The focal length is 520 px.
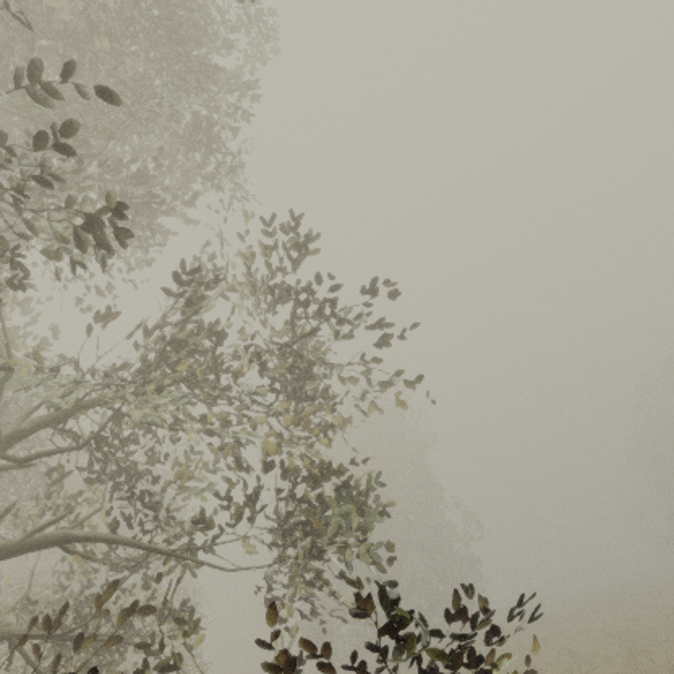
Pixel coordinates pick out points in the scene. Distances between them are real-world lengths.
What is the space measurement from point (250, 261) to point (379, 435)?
3322 centimetres

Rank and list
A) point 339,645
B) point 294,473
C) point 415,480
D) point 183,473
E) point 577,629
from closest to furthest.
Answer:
1. point 183,473
2. point 294,473
3. point 577,629
4. point 339,645
5. point 415,480

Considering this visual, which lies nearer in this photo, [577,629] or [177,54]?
[177,54]

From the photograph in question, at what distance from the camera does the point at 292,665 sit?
11.3 ft

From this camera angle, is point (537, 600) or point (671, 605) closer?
point (671, 605)

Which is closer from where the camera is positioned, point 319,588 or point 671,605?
point 319,588

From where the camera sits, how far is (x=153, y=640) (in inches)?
202

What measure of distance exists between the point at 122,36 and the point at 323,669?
8.95 m

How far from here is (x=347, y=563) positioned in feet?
12.1

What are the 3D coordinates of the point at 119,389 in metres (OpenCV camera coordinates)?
(-2.74, 0.66, 6.22)

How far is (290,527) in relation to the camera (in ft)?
21.5

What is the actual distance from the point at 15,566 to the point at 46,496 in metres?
16.9

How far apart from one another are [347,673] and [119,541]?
32.7m

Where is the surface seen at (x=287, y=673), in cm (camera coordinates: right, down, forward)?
(-35, 226, 346)

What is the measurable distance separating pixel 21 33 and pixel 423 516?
109ft

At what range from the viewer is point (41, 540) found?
5351mm

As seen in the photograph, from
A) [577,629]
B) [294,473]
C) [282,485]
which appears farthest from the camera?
[282,485]

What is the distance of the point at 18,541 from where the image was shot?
17.2 feet
